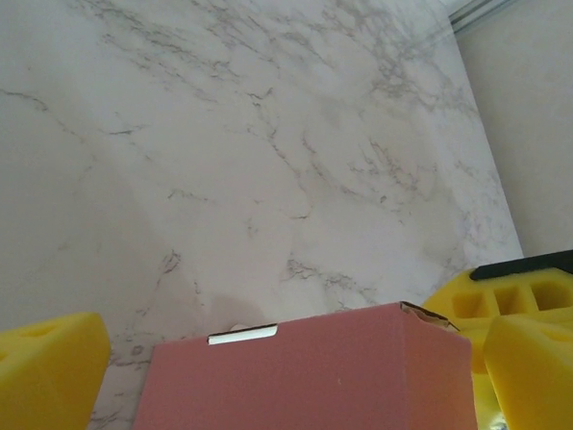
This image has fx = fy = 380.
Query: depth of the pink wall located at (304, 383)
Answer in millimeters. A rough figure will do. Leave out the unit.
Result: 105
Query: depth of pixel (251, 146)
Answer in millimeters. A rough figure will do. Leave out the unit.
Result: 255
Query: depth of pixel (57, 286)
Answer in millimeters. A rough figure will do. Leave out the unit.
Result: 156
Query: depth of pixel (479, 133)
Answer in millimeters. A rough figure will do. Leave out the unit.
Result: 647
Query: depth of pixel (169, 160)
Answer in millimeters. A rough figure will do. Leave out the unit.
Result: 209
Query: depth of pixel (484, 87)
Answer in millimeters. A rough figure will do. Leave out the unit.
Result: 729
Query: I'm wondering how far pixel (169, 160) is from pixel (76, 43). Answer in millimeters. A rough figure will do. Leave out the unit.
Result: 72
